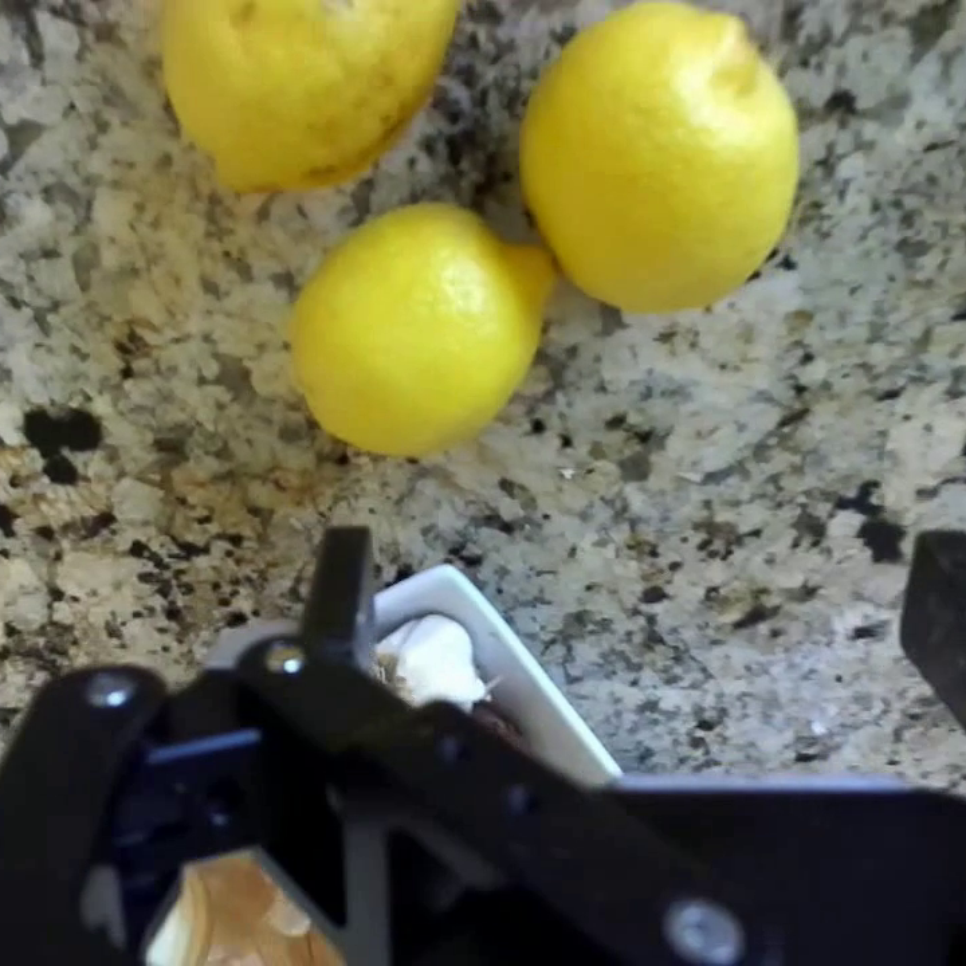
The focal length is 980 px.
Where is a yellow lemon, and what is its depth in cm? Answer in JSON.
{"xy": [297, 75], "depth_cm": 18.6}
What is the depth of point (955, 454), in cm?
31.6
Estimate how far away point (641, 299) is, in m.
0.229
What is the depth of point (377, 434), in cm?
24.2
